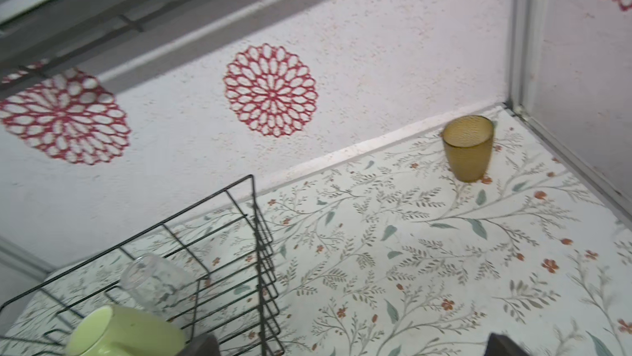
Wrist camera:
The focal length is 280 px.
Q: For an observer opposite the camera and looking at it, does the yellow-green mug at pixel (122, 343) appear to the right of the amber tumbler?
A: yes
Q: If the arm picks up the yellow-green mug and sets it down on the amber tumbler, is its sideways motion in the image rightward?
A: yes
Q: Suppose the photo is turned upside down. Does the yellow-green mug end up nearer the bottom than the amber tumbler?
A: no
